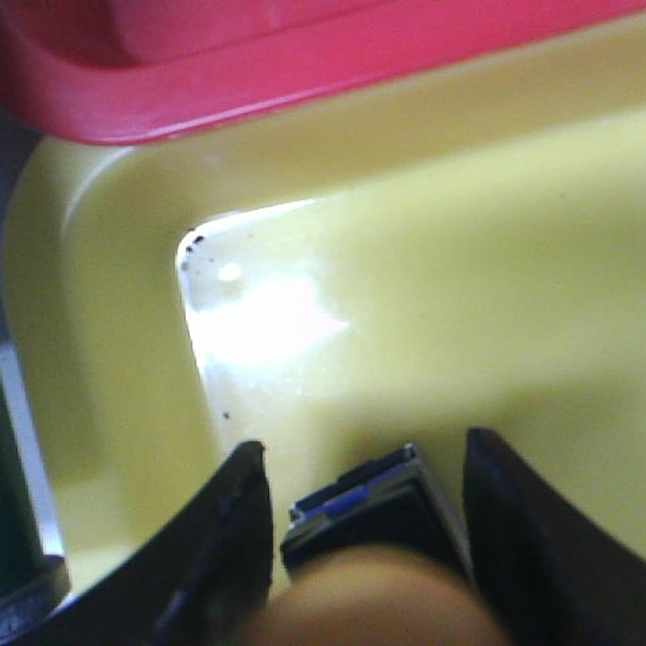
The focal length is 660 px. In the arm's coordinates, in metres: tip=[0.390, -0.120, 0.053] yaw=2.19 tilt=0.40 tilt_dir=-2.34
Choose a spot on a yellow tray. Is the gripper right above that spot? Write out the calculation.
Yellow tray: pixel (533, 242)
Where the gripper would land: (381, 472)
Offset right in the picture ≈ 0.034 m
Offset up in the picture ≈ 0.047 m
Picture right, in the arm's axes = (cos(yaw), sin(yaw)) = (cos(2.19), sin(2.19)) = (-0.580, 0.814)
Picture up, in the arm's axes = (-sin(yaw), cos(yaw)) = (-0.814, -0.580)
Move = offset right × picture right + offset up × picture up = 0.034 × (-0.580, 0.814) + 0.047 × (-0.814, -0.580) = (-0.058, 0.000) m
Target = tip + move = (0.390, -0.120) + (-0.058, 0.000) = (0.332, -0.120) m
Distance to move = √((-0.058)² + 0.000²) = 0.058 m
Lined up (within 0.02 m)? 0.058 ≥ 0.02, so no
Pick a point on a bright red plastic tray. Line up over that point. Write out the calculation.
Bright red plastic tray: pixel (88, 70)
Where the gripper would land: (381, 472)
Offset right in the picture ≈ -0.054 m
Offset up in the picture ≈ 0.079 m
Picture right, in the arm's axes = (cos(yaw), sin(yaw)) = (cos(2.19), sin(2.19)) = (-0.580, 0.814)
Picture up, in the arm's axes = (-sin(yaw), cos(yaw)) = (-0.814, -0.580)
Move = offset right × picture right + offset up × picture up = -0.054 × (-0.580, 0.814) + 0.079 × (-0.814, -0.580) = (-0.033, -0.090) m
Target = tip + move = (0.390, -0.120) + (-0.033, -0.090) = (0.357, -0.210) m
Distance to move = √((-0.033)² + (-0.090)²) = 0.096 m
Lined up to begin with (within 0.02 m)? 0.096 ≥ 0.02, so no
